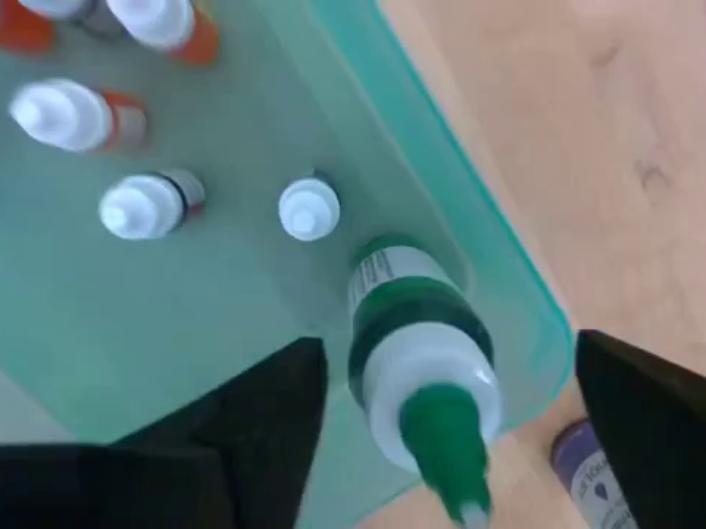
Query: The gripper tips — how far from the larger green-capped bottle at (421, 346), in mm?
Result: Approximately 20 mm.
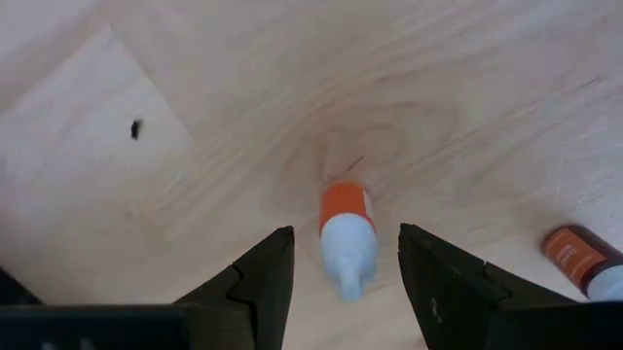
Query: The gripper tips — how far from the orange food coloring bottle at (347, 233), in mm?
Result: Approximately 14 mm.
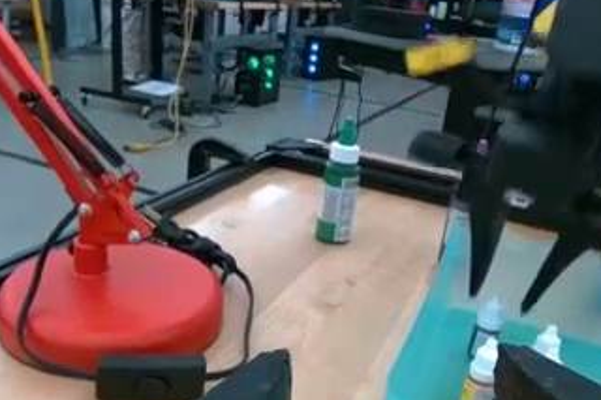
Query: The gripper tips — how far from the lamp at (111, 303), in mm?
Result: Approximately 328 mm.
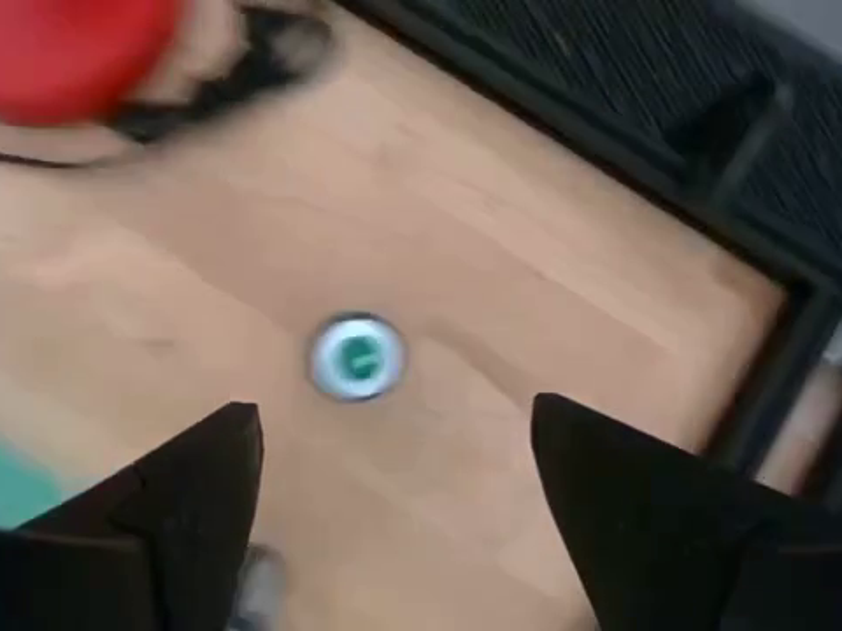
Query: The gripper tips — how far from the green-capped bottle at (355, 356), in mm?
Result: Approximately 170 mm.
